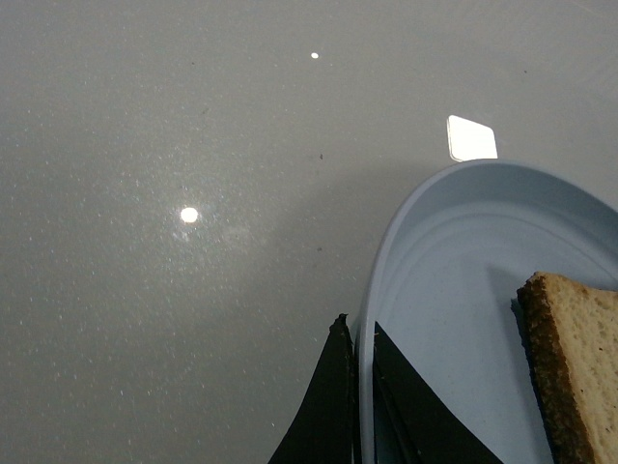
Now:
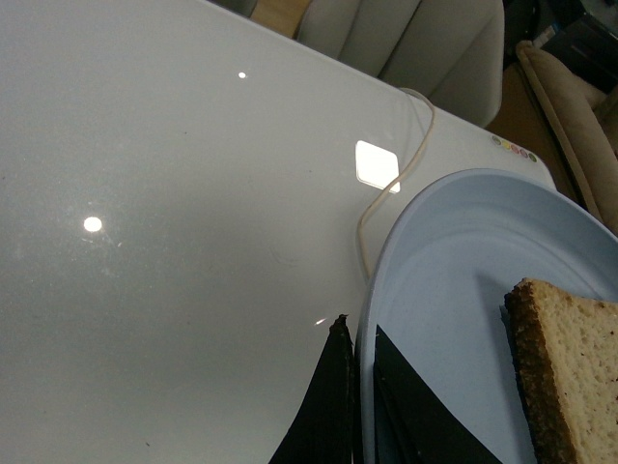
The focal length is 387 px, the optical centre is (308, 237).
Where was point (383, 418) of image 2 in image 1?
on the gripper
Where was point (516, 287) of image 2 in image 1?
moved
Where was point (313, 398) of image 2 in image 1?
on the gripper
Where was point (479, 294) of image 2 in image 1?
moved
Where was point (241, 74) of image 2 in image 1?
out of view
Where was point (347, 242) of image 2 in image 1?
out of view
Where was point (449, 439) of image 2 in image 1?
on the gripper
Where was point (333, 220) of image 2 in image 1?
out of view
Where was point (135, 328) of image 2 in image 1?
out of view
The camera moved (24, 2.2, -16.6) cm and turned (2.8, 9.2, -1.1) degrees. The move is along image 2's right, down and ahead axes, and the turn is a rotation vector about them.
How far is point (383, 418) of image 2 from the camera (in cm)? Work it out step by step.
Match in image 1: it moves with the camera, so can't triangulate
Depth by eye ~ 7.3 cm
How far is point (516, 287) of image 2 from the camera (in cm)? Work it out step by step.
Match in image 1: it moved, so can't triangulate
Depth by eye ~ 15.2 cm
